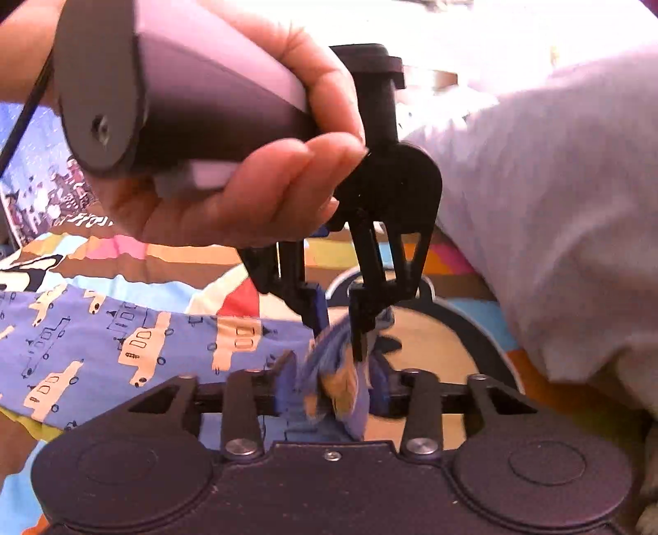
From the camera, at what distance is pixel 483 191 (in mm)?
260

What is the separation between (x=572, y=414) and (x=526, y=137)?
0.734 feet

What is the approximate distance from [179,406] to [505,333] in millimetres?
299

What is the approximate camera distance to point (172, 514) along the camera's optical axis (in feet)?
0.11

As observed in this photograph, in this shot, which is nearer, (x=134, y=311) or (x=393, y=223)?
(x=393, y=223)

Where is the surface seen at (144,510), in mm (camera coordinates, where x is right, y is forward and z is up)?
(-31, 33, -37)

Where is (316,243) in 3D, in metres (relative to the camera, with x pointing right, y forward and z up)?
(-0.025, 0.453, 0.060)

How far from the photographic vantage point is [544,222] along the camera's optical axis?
0.17 metres

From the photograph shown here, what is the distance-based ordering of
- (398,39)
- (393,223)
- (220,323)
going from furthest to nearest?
(398,39) → (220,323) → (393,223)

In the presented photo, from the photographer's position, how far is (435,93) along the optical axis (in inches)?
60.83

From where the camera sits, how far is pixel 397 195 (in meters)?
0.14

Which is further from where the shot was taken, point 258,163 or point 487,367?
point 487,367

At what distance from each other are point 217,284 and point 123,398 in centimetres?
18.6

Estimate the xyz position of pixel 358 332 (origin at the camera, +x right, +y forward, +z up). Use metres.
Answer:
(0.014, 0.173, -0.027)

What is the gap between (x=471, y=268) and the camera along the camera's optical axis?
0.39 metres

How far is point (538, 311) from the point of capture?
0.18 metres

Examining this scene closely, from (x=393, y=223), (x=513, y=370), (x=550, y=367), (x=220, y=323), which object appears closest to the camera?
(x=393, y=223)

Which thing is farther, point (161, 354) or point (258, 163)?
point (161, 354)

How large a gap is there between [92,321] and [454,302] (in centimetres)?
39.9

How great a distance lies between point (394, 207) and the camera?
0.480ft

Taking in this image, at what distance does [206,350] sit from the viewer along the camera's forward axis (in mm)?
250

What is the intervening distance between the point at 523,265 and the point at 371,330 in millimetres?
126

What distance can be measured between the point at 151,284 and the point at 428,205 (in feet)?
1.11
